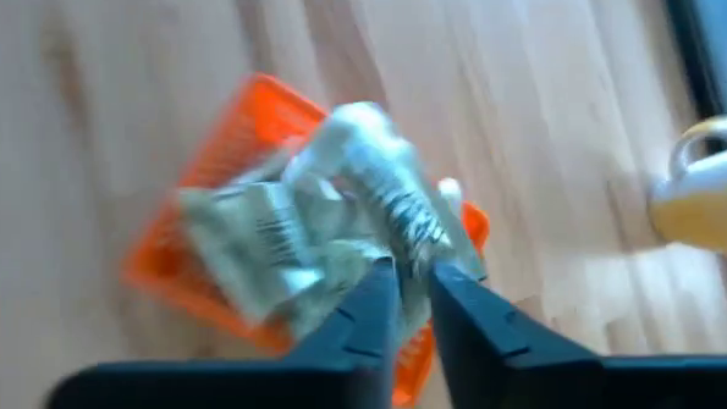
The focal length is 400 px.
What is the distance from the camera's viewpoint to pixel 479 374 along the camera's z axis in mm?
67

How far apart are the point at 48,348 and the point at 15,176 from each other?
0.090 metres

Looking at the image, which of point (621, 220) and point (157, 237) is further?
point (621, 220)

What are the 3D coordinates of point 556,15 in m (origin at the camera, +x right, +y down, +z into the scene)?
(0.171, -0.168, 0.345)

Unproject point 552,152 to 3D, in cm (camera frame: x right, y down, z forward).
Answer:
(15.8, -4.4, 32.4)

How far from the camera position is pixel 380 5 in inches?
11.49

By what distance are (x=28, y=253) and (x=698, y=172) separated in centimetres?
45.2

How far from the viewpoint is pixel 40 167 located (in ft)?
0.706

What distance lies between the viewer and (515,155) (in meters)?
0.312

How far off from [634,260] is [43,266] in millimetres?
424

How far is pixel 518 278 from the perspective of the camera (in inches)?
11.74

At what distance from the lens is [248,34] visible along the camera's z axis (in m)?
0.259

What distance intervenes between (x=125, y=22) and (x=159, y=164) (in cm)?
8.7

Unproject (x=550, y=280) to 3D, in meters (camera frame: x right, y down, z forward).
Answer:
(0.148, 0.060, 0.307)

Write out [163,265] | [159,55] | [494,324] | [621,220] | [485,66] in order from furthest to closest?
[621,220] > [485,66] > [159,55] > [163,265] > [494,324]

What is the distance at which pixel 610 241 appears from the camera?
33.2 centimetres

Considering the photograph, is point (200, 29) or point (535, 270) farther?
point (535, 270)

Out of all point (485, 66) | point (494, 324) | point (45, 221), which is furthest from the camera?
point (485, 66)

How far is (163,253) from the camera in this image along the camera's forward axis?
182 mm

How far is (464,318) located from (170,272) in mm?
151

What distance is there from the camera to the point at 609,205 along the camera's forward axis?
336 millimetres

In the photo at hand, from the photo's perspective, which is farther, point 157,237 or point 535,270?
point 535,270

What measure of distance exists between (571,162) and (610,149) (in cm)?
4.9
